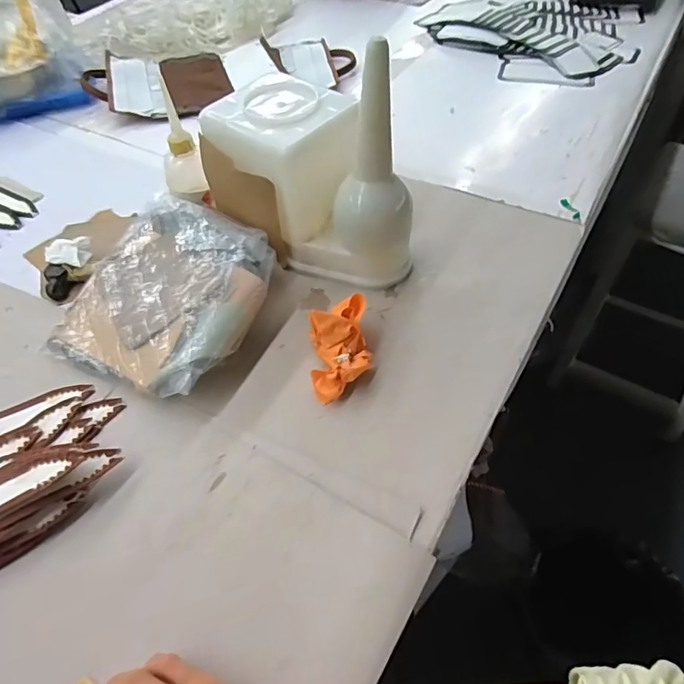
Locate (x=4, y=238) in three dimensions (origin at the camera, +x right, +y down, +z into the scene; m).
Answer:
(-0.474, -0.145, 0.707)

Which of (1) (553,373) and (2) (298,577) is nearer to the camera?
(2) (298,577)

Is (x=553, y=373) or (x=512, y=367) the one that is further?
(x=553, y=373)

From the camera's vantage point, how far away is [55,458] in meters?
0.43

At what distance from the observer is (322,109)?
53.7 centimetres

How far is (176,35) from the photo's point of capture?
1100 millimetres

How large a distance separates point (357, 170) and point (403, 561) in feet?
1.25

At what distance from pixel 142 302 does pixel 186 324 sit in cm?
7.4

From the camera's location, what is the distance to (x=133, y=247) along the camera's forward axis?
1.963 feet

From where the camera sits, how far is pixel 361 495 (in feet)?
1.41

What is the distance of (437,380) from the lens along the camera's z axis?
0.50 m

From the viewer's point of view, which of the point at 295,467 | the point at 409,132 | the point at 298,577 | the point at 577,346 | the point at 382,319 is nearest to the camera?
the point at 298,577

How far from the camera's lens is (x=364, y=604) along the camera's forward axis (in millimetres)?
378

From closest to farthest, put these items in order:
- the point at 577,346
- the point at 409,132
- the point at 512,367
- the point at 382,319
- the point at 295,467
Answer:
the point at 295,467
the point at 512,367
the point at 382,319
the point at 409,132
the point at 577,346

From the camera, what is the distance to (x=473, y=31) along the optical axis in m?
1.07

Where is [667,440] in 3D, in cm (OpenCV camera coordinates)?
(76.2, 23.1, 118.1)

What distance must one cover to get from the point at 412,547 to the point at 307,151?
390 mm

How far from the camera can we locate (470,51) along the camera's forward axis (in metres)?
1.03

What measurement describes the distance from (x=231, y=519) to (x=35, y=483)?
16.7cm

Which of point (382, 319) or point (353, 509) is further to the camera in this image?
point (382, 319)

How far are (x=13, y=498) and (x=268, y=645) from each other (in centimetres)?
24.6

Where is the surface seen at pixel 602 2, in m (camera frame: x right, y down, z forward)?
(0.604, -0.787, 1.184)

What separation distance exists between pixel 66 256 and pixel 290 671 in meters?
0.52
